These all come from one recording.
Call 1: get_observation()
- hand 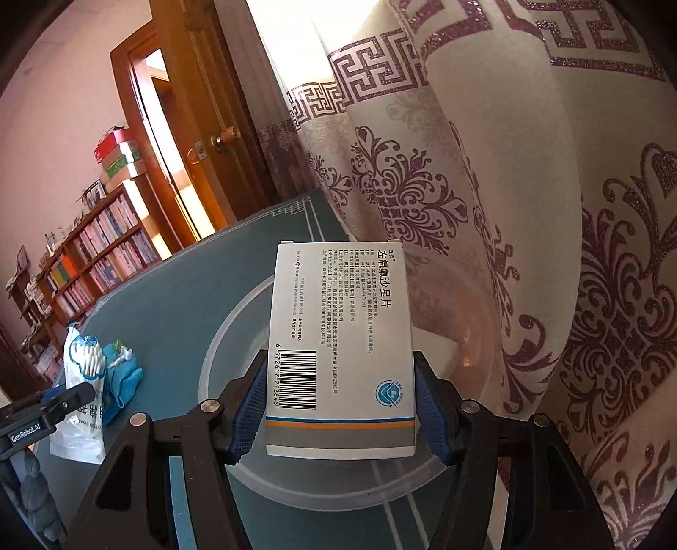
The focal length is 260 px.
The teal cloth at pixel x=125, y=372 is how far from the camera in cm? 22
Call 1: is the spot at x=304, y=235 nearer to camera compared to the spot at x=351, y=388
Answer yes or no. no
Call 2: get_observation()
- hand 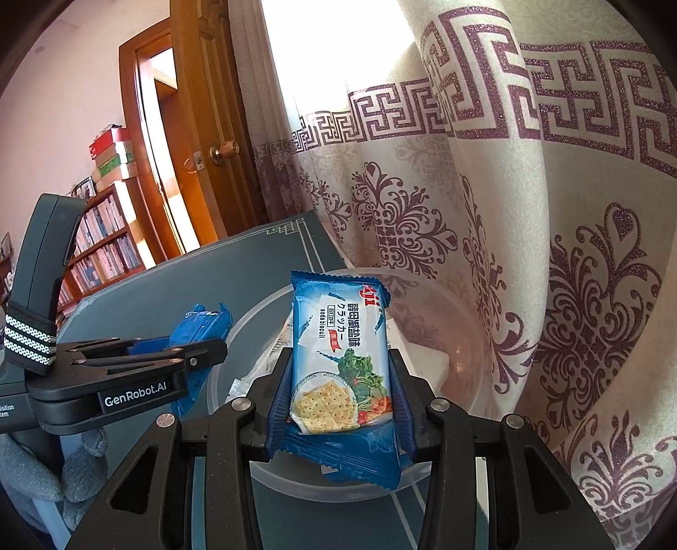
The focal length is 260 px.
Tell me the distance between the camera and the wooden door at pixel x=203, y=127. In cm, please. 58
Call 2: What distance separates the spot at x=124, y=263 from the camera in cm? 119
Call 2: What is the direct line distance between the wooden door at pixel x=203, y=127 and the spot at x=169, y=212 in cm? 97
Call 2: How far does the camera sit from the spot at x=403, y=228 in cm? 24
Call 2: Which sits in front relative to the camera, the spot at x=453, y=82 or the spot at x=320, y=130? spot at x=453, y=82
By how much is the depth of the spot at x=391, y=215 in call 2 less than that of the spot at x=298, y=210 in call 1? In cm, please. 25
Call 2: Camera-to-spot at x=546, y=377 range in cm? 13
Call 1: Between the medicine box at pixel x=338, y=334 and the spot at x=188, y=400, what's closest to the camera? medicine box at pixel x=338, y=334
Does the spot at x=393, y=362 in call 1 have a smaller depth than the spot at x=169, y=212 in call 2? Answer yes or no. yes
